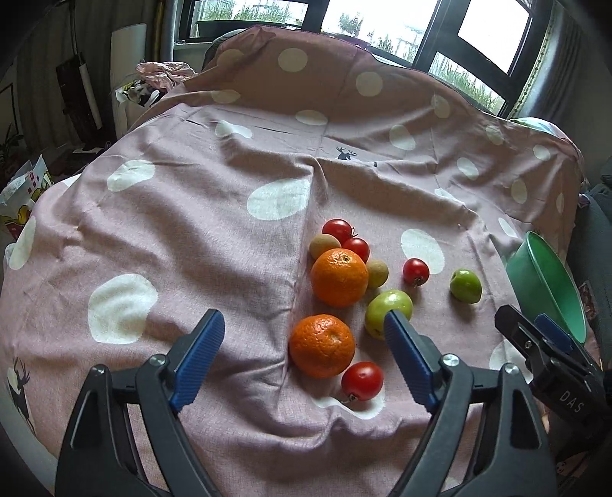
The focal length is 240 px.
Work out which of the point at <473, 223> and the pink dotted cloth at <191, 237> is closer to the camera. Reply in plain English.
The pink dotted cloth at <191, 237>, by the look of it.

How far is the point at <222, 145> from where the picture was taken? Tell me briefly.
Roughly 0.292 m from the viewpoint.

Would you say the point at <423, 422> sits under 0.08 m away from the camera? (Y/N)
N

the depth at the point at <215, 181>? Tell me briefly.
Estimated at 0.238 m.

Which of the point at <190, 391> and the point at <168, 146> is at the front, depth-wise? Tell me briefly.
Looks like the point at <190, 391>.

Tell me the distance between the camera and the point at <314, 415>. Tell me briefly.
Roughly 0.108 m from the viewpoint.

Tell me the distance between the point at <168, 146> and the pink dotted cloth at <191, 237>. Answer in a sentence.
I get 0.187 m.

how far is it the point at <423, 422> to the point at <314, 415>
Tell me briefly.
0.071 m

